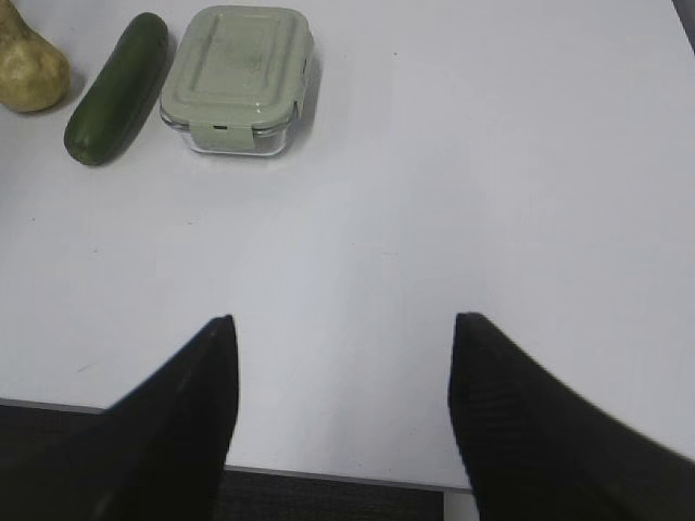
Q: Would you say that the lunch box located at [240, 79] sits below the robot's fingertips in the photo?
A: No.
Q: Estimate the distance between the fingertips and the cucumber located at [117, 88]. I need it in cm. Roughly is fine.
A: About 38 cm.
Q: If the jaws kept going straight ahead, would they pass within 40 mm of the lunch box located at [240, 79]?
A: No.
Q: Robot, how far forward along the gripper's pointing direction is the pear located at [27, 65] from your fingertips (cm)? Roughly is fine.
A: I'd say 36 cm.
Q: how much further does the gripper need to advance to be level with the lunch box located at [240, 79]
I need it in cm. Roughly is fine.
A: 31 cm or so.
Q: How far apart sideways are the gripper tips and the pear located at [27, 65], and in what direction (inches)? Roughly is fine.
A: Should be 10 in left.
